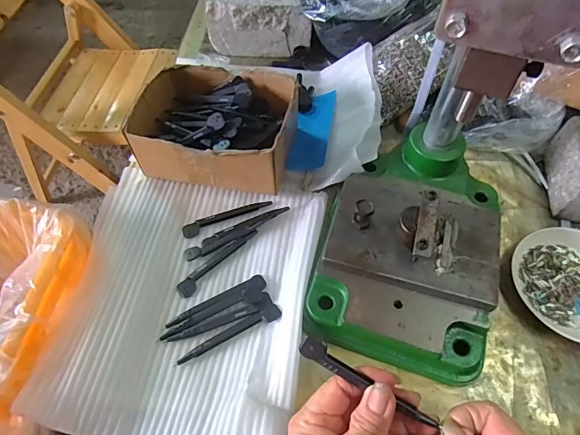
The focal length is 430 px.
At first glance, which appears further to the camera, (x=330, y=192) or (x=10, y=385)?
(x=330, y=192)

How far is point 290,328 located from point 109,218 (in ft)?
0.743

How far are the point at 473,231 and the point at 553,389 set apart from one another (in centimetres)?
14.7

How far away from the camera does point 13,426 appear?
1.086ft

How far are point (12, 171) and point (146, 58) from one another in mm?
508

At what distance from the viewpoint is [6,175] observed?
45.29 inches

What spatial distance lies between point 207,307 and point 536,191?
15.05 inches

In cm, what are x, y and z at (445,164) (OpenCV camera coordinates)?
(16.1, -5.5, 45.4)

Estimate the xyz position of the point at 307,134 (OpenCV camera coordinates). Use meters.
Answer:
(0.021, -0.097, 0.511)

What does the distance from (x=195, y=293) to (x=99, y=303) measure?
0.087 metres

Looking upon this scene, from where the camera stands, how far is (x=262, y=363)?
36.5 centimetres

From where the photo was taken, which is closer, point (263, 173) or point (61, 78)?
point (263, 173)

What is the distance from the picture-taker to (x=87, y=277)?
41.5 centimetres

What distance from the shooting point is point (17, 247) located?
440mm

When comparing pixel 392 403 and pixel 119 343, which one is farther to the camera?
pixel 119 343

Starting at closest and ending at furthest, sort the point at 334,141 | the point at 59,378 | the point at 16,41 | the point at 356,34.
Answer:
the point at 59,378 → the point at 334,141 → the point at 356,34 → the point at 16,41

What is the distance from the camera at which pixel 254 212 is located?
465 mm

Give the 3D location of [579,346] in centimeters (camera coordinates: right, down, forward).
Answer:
(25.8, 11.5, 39.1)

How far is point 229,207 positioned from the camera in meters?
0.471

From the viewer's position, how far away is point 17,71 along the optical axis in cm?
135.7

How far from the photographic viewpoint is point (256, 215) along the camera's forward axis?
18.15 inches

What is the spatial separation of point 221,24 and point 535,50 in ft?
1.490

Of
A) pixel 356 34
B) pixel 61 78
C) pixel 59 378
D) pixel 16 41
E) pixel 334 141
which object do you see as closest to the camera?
pixel 59 378
